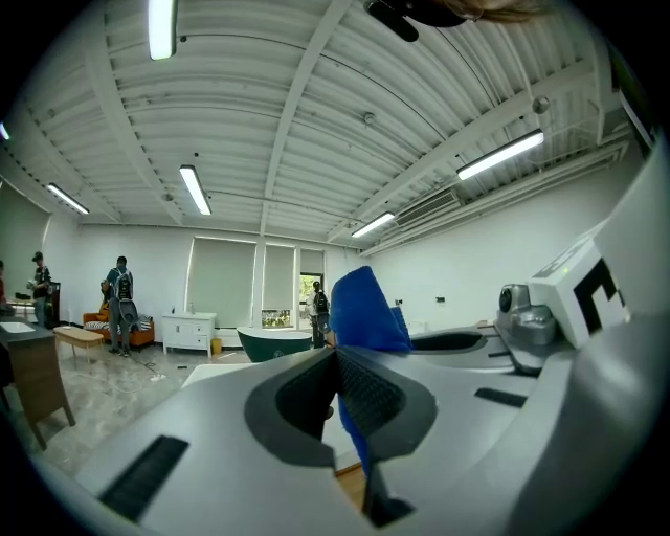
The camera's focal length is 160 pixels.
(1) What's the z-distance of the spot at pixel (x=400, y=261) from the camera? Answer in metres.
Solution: About 3.92 metres.
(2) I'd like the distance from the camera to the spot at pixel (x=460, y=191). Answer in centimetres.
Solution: The spot at pixel (x=460, y=191) sits about 226 centimetres away.
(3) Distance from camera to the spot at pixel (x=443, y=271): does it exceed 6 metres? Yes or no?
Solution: no
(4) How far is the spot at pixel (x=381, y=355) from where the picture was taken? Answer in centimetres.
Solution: Roughly 9 centimetres from the viewpoint.
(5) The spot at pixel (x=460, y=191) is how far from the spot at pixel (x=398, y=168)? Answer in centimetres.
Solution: roughly 142 centimetres
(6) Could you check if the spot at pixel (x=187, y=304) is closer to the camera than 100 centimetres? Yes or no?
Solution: no
